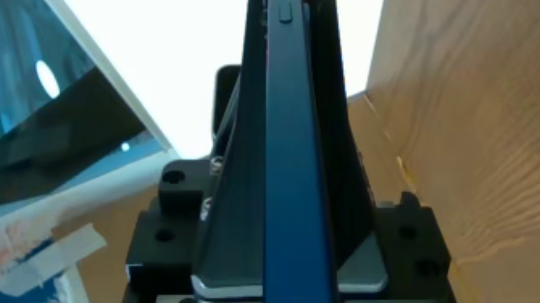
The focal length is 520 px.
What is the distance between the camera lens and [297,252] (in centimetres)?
8.0

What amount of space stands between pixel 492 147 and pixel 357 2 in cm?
25.3

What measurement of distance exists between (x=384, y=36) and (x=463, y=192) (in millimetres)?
241

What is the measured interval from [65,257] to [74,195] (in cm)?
10.7

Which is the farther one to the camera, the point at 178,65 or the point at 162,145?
the point at 162,145

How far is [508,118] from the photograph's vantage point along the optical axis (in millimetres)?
499

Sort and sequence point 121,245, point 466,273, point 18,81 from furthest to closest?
1. point 121,245
2. point 466,273
3. point 18,81

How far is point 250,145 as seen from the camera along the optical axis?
0.129 m

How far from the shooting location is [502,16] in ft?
1.459

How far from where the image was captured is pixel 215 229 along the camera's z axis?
5.25 inches

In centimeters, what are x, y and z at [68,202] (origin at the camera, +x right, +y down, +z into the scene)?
(-35.0, 8.9, 92.0)

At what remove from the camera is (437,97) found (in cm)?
64.3

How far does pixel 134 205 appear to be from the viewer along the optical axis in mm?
914

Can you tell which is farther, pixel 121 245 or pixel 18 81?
pixel 121 245

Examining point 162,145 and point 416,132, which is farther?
point 162,145

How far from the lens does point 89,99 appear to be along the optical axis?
0.731 m

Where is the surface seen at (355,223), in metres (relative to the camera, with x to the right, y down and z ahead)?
(0.022, 0.018, 0.132)

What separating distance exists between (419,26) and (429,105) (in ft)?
0.371

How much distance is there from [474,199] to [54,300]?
673 mm

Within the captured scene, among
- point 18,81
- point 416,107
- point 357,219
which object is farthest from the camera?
point 416,107

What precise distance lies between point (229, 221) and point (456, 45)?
1.556ft

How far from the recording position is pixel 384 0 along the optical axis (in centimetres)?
68.2

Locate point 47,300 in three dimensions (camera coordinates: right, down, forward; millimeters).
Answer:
(-364, 245, 861)
